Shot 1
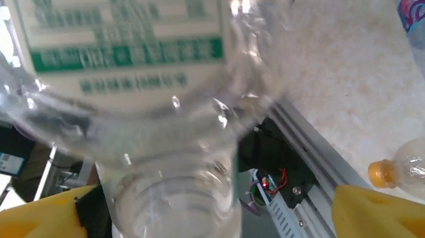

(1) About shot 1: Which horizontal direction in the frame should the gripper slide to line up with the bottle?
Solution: Right.
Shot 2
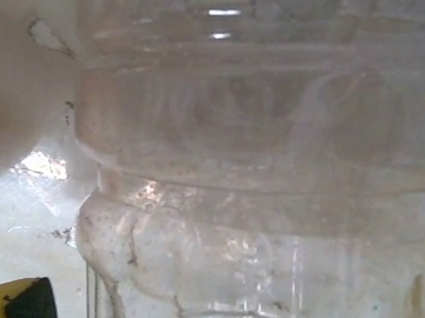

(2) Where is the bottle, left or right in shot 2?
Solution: Right.
